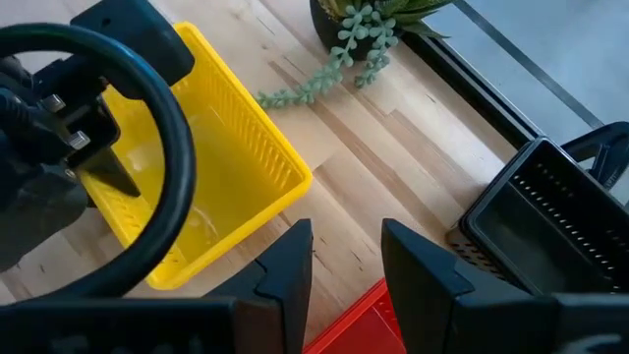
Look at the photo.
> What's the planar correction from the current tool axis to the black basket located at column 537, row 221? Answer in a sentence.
Aligning the claw with the black basket located at column 537, row 221 in the gripper's own frame takes 19.4 cm right and 8.8 cm down.
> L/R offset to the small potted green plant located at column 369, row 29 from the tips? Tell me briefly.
From here, 3.2 cm right.
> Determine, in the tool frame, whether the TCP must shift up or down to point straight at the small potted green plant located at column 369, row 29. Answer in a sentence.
For pointing at the small potted green plant located at column 369, row 29, the required vertical shift in the gripper frame is up.
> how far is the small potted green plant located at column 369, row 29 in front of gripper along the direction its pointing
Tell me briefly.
21.0 cm forward.
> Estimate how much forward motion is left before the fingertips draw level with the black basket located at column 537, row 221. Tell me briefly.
Around 17.0 cm forward.
